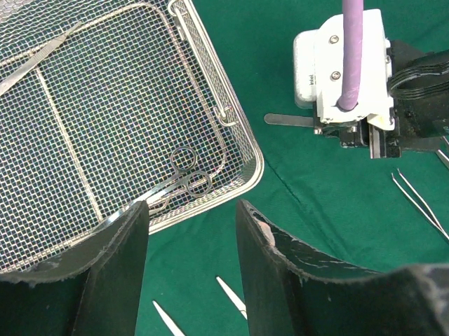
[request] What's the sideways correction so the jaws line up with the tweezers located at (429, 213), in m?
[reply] right 0.253
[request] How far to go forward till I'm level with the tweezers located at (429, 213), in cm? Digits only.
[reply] 8.5
